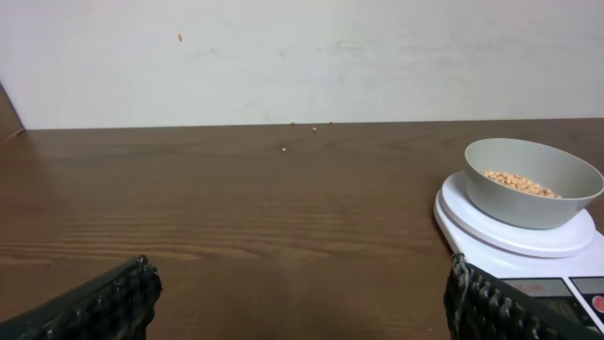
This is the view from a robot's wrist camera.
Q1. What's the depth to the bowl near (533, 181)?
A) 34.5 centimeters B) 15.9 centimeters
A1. A)

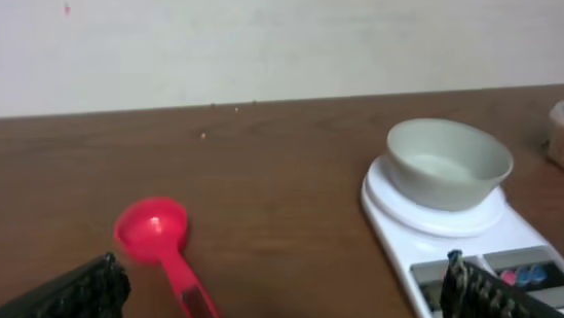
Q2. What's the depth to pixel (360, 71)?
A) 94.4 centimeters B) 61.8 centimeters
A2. B)

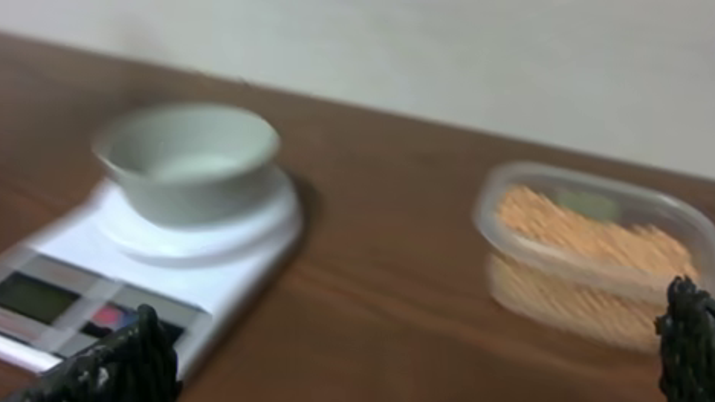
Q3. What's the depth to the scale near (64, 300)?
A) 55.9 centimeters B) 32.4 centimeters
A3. B)

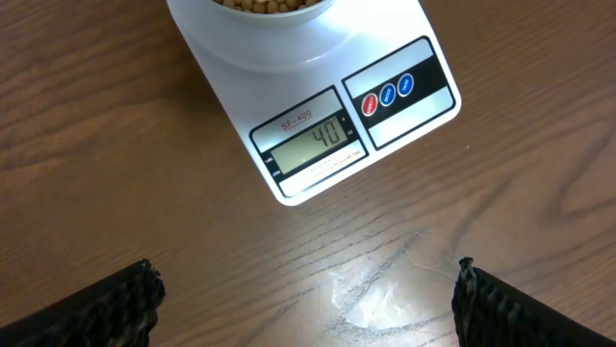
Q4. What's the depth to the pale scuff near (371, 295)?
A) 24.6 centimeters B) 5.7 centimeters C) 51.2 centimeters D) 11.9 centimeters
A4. A)

